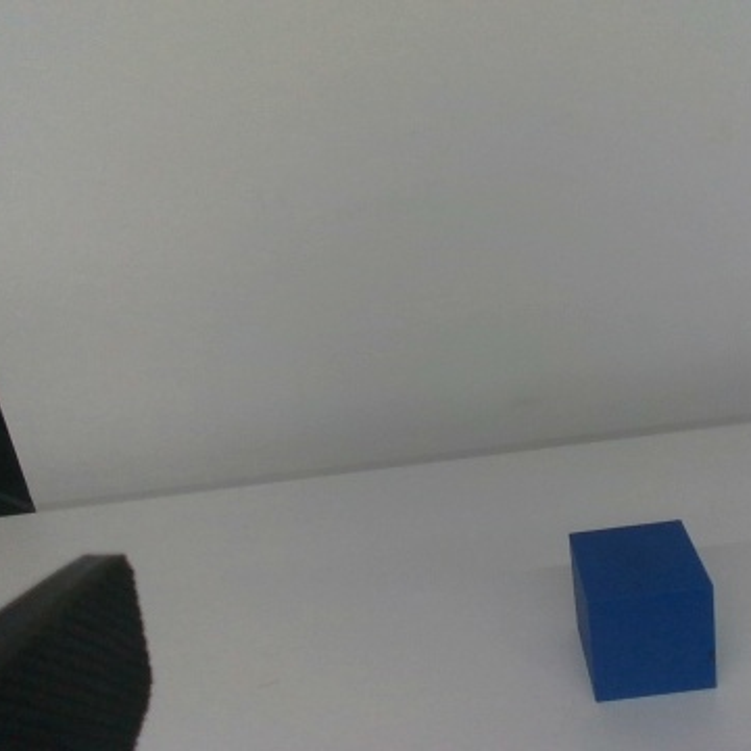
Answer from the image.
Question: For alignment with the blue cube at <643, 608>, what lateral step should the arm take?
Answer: It comes to 6.2 cm to the right.

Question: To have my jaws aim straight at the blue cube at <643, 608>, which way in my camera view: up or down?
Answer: Move down in the image.

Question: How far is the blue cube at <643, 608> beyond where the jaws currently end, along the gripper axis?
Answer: About 21.0 cm, forward only.

